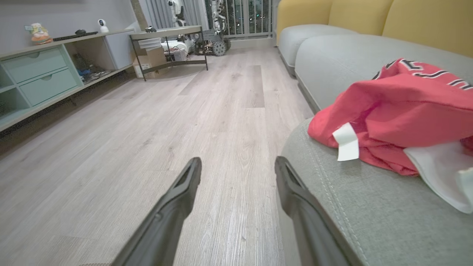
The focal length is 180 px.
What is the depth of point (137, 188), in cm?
75.0
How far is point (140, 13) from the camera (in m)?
2.49
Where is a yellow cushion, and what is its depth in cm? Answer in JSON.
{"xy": [427, 22], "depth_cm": 95.7}
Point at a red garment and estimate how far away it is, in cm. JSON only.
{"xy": [406, 109], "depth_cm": 20.3}
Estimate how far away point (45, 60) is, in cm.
122.8
